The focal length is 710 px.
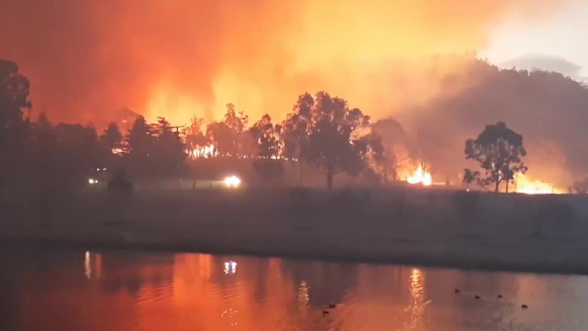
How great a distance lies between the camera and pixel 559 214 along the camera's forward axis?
7343cm

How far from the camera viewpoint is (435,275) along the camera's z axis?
51525 mm

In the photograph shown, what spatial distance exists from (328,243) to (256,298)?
26008 mm

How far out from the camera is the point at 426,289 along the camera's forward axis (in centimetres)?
4434

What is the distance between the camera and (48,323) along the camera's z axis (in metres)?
29.8

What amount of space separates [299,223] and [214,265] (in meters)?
22.0

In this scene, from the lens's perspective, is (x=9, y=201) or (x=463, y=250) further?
(x=9, y=201)

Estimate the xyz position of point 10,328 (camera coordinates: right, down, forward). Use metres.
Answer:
(-11.56, 6.67, 28.47)

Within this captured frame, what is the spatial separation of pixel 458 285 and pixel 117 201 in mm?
43635

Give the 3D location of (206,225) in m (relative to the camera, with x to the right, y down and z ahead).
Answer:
(-8.68, 5.95, 70.18)

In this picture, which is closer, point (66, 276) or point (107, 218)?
point (66, 276)

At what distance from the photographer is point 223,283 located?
43927mm

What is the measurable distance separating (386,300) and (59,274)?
2108 centimetres

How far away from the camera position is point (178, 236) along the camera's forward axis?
65203 mm

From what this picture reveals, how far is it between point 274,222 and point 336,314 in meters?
39.9

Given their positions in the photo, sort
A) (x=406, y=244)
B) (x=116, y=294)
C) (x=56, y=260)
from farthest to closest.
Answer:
(x=406, y=244) → (x=56, y=260) → (x=116, y=294)

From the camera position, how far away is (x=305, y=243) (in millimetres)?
63820

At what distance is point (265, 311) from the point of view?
34.6m

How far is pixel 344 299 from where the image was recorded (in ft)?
128

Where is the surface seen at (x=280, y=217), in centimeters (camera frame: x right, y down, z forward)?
(-149, 566, 7721)

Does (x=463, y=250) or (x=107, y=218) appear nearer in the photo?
(x=463, y=250)

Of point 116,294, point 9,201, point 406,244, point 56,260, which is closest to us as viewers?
point 116,294

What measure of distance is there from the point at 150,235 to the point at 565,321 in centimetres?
4035
